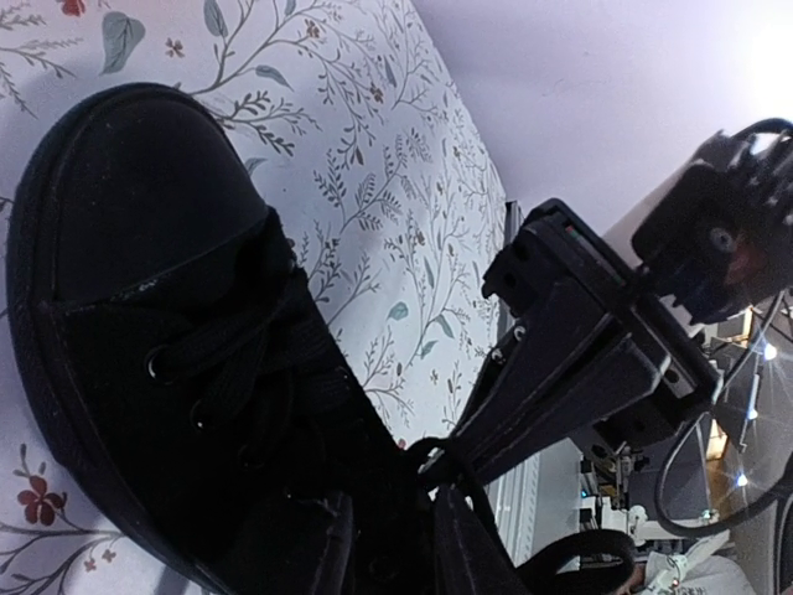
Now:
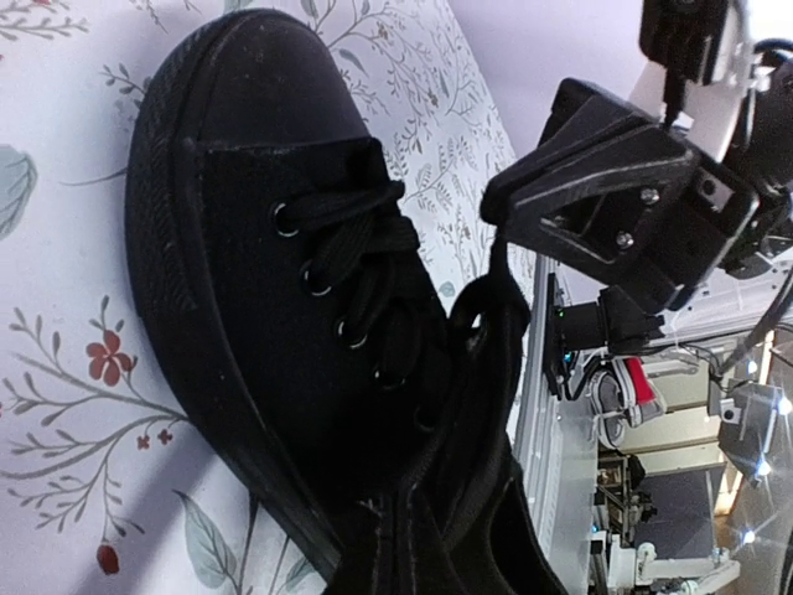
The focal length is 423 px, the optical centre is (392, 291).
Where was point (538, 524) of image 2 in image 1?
[517, 516]
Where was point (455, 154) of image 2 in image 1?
[404, 151]
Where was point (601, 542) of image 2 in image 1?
[590, 510]
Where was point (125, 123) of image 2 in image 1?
[2, 250]
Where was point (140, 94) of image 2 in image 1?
[13, 209]
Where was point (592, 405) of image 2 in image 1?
hidden
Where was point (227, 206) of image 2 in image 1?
[99, 369]
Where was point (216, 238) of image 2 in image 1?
[96, 404]
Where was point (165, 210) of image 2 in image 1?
[42, 380]
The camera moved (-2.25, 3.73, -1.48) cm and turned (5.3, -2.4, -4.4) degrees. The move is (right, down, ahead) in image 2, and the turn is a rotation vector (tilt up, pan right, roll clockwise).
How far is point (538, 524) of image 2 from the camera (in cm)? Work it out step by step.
Match in image 1: (517, 516)
Lens distortion: too large to triangulate
Depth ≈ 35.6 cm
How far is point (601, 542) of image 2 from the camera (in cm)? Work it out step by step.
Match in image 1: (590, 510)
Lens distortion: too large to triangulate
Depth ≈ 67.3 cm
